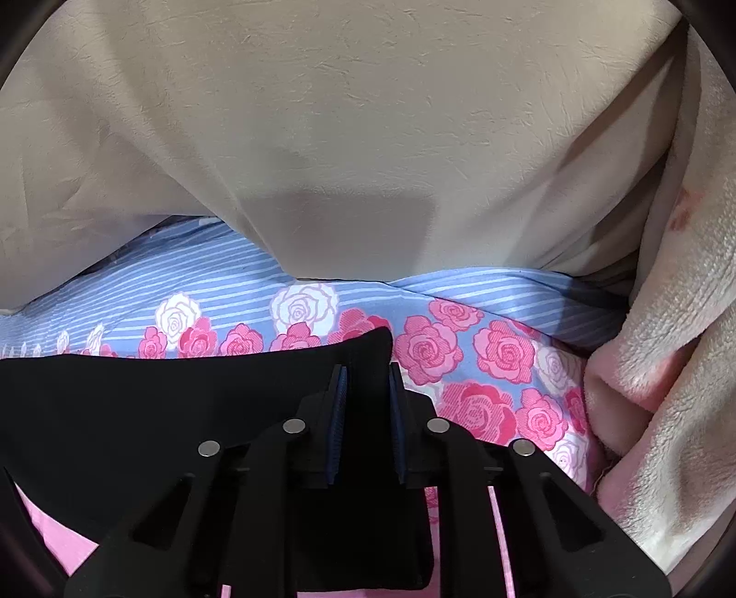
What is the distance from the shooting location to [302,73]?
73 millimetres

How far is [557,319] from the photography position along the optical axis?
0.478 feet

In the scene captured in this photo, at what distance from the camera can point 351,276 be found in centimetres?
17.1

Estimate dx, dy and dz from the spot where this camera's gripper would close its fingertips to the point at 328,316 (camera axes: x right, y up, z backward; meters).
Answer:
(-0.023, 0.027, -0.035)

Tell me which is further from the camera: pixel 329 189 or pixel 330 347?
pixel 330 347

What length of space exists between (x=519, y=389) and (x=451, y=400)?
0.123 ft

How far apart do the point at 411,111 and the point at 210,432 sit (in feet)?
0.57

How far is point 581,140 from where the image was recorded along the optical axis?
8.2cm

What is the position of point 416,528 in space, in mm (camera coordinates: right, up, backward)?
(21, -97, -92)

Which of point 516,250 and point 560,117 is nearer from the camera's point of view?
point 560,117

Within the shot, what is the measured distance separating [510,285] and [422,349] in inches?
2.75

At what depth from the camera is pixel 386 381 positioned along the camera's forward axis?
130 mm

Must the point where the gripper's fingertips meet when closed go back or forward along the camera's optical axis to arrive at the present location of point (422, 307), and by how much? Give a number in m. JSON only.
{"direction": "forward", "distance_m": 0.031}

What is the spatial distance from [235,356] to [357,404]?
7.6 cm

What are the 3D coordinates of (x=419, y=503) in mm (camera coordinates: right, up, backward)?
(23, -87, -99)

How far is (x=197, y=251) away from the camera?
20.0 centimetres

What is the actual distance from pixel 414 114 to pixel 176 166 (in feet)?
0.37

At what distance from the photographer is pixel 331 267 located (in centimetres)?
16.5

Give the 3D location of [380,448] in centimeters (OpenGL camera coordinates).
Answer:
(0.6, -6.5, -11.4)

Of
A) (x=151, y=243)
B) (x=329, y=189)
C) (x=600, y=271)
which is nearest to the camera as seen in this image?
(x=329, y=189)

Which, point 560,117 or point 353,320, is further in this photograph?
point 353,320

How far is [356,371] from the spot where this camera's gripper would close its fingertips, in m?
0.009

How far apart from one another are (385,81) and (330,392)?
11.3 centimetres

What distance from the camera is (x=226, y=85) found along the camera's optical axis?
0.235 feet

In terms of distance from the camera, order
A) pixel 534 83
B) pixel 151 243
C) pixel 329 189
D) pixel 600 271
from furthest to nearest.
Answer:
pixel 151 243, pixel 600 271, pixel 329 189, pixel 534 83

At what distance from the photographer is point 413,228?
0.14 m

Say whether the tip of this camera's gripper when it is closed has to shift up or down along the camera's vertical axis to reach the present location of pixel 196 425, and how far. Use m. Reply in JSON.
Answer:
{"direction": "down", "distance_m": 0.032}
